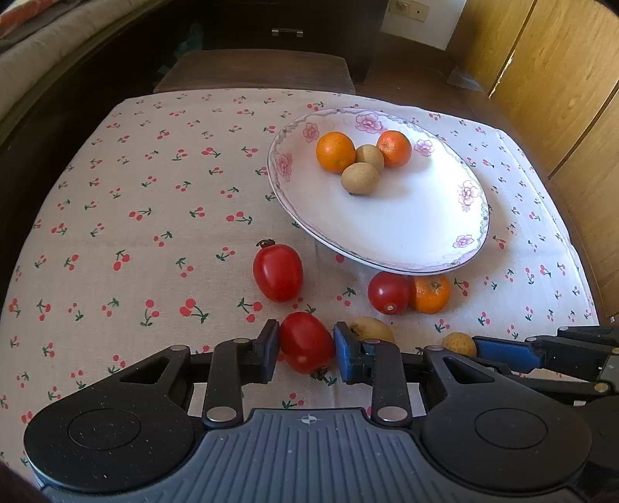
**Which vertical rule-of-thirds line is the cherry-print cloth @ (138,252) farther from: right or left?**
right

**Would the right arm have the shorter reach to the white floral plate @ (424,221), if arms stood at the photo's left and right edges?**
yes

